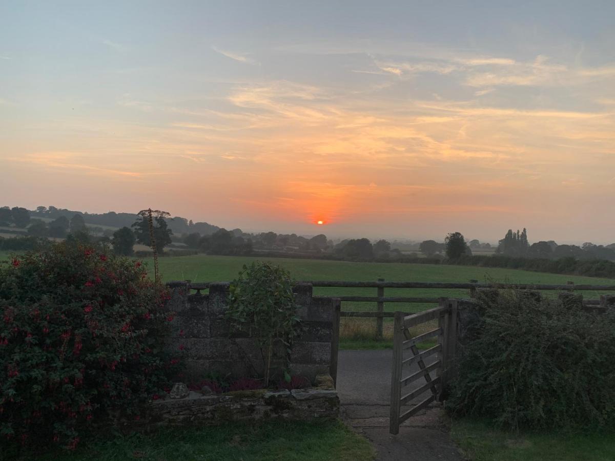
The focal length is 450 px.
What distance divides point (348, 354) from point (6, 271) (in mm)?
5925

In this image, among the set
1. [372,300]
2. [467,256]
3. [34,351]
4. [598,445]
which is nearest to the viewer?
[34,351]

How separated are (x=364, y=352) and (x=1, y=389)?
6.46 metres

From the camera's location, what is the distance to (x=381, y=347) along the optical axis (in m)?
9.38

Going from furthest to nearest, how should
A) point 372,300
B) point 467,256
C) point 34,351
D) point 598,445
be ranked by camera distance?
point 467,256 → point 372,300 → point 598,445 → point 34,351

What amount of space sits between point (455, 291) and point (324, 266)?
13938 mm

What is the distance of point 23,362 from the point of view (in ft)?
12.7

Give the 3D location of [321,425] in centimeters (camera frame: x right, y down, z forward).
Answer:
(15, 218, 505)

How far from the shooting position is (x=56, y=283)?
185 inches

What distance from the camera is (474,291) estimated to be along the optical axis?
6.50m

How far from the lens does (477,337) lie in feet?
19.6

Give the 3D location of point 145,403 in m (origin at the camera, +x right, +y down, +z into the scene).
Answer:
(-1.67, 1.78, 4.65)

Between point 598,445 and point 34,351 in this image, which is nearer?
point 34,351

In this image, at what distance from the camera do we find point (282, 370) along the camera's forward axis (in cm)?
572

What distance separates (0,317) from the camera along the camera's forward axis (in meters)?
4.05

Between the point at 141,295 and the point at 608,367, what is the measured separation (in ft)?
18.1

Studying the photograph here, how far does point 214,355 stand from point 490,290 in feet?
12.5

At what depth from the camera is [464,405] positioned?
18.3 feet

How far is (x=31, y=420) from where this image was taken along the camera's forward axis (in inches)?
156

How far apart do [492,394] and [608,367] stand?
56.3 inches

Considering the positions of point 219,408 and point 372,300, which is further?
point 372,300

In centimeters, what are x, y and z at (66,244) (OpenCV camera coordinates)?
(-268, 16, 502)

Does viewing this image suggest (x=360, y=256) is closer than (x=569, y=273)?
No
